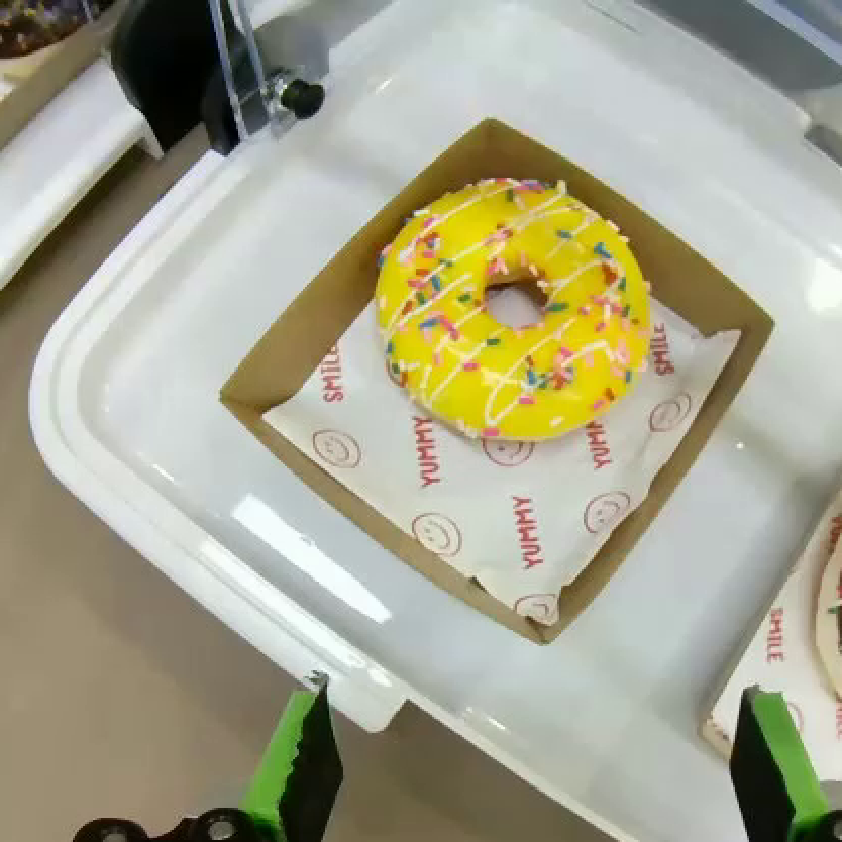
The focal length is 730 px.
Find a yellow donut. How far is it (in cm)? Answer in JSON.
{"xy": [540, 382], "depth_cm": 22.6}
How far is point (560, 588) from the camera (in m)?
0.233
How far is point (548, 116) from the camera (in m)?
0.278
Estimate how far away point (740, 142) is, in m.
0.287
